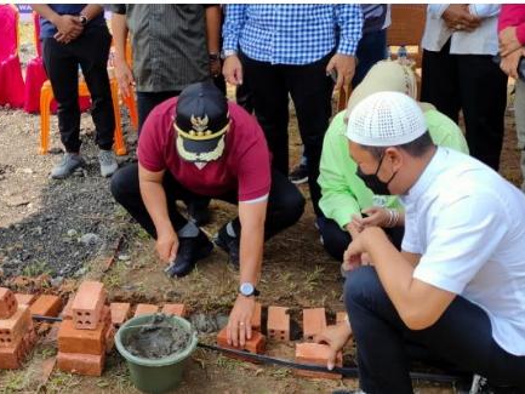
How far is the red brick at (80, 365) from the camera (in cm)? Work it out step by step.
Opposite edges: (56, 362), (104, 366)
Real span ≈ 20.8 cm
Span in pixels = √((104 - 56)² + (366 - 362)²) = 48 px
Focal length ≈ 620 px
Depth = focal length × real span / span in pixels = 620 × 20.8 / 48 = 268.7 cm
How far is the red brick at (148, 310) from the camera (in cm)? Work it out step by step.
Opposite edges: (134, 312), (159, 307)
Real span ≈ 12.2 cm
Span in pixels = √((159 - 134)² + (312 - 307)²) = 25 px
Depth = focal length × real span / span in pixels = 620 × 12.2 / 25 = 302.6 cm
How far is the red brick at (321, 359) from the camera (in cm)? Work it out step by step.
Opposite edges: (294, 359), (343, 359)
Real span ≈ 20.9 cm
Span in pixels = 343 - 294 = 49 px
Depth = focal length × real span / span in pixels = 620 × 20.9 / 49 = 264.4 cm
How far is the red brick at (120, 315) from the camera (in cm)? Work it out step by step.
Opposite edges: (118, 302), (118, 325)
Real span ≈ 11.6 cm
Span in pixels = 325 - 302 = 23 px
Depth = focal length × real span / span in pixels = 620 × 11.6 / 23 = 312.7 cm
